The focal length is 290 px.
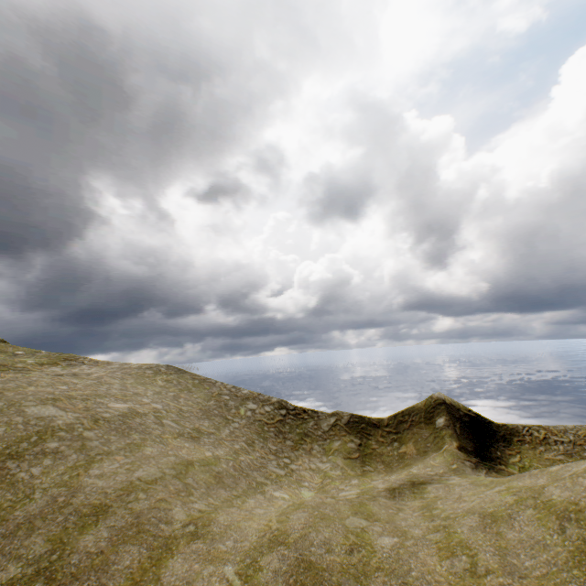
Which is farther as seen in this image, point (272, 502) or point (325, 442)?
point (325, 442)

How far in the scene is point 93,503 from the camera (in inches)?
438

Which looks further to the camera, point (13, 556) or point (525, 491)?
point (525, 491)

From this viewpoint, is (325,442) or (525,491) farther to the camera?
(325,442)

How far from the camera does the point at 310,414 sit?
101 ft

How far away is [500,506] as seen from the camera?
1054cm

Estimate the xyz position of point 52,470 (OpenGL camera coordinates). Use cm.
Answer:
(-1041, -767, -1269)

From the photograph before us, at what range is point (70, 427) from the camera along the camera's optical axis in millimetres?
15844

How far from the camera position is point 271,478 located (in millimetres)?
19578

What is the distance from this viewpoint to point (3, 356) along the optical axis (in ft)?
118

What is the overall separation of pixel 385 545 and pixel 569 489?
20.4ft

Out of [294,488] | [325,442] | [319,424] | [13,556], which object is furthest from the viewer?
[319,424]

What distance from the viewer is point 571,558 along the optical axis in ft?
24.6

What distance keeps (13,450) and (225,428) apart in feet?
46.9

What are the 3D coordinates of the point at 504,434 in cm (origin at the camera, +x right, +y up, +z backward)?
(1882, -1261, -2612)

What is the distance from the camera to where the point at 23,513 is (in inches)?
405

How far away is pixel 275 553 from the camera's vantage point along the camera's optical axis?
30.4 ft

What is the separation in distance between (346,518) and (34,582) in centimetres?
997

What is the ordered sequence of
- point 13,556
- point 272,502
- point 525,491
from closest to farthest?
point 13,556 < point 525,491 < point 272,502

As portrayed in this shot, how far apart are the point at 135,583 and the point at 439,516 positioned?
10970mm

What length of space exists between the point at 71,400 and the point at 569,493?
2483 centimetres

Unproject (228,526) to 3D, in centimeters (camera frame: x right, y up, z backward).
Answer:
(-243, -880, -1102)

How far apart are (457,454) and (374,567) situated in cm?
1681
